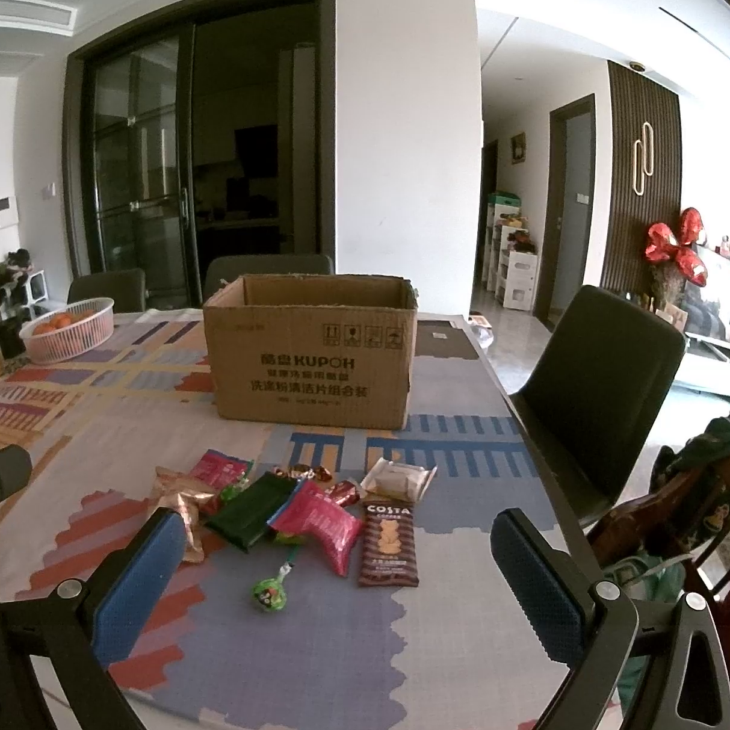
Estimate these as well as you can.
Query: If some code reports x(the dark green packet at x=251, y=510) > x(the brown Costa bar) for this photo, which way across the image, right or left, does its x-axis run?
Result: left
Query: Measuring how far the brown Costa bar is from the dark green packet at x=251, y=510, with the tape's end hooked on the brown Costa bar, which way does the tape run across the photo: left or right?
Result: left
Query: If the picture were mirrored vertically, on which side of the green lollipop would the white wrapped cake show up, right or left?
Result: right
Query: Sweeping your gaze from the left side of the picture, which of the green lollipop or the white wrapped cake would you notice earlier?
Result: the green lollipop
